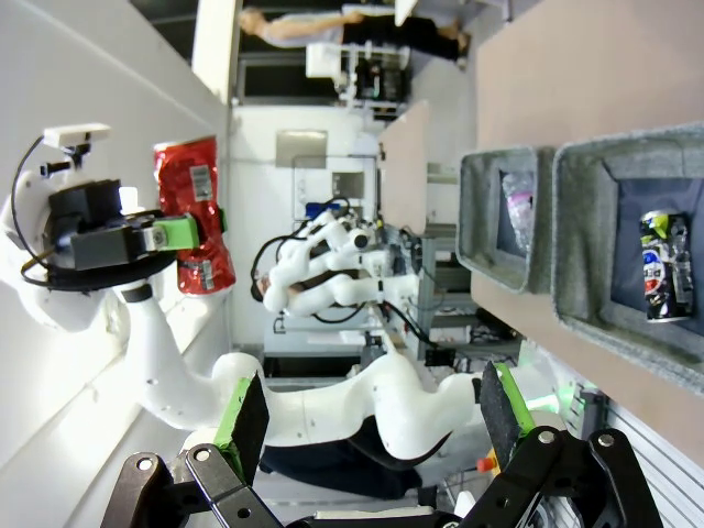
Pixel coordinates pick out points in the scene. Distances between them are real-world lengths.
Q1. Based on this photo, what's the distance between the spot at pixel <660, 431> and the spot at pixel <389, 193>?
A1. 2.08m.

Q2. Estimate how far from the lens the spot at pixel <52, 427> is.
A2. 1.67m.

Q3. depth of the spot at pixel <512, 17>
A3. 2.08m.

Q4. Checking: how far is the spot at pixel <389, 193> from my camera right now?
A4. 2.30m.

